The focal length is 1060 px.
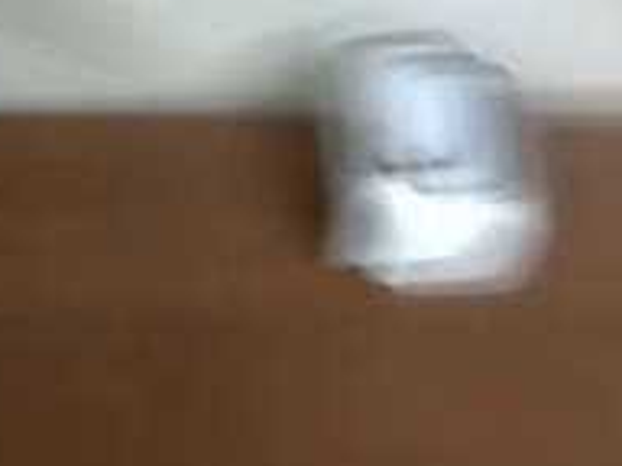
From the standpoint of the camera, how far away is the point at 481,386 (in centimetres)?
63.7

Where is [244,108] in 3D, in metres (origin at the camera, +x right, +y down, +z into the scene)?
(-0.047, -0.083, 0.723)

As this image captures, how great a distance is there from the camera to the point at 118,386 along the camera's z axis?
0.586 meters

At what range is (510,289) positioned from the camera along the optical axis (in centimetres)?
68.2

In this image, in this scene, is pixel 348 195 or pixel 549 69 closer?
pixel 348 195

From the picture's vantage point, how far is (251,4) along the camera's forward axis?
651 mm

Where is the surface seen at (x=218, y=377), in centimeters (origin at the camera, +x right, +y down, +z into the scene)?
(-5.4, 8.3, 60.4)

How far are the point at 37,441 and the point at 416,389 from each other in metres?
0.221

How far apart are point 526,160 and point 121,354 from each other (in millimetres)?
312

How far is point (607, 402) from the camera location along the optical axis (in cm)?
64.9

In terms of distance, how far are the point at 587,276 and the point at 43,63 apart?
1.207 ft

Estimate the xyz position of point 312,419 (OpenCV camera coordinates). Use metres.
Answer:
(-0.001, 0.106, 0.602)

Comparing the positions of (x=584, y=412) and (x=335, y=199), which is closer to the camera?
(x=584, y=412)

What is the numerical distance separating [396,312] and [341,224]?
6.8 cm

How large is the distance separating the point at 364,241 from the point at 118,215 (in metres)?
0.152

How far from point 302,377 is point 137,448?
0.352 feet

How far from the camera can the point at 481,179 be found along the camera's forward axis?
638 millimetres

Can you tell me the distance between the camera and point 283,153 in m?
0.709

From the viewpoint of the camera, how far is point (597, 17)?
705 mm

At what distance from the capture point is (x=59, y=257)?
2.060 ft

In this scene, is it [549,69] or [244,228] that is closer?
[244,228]
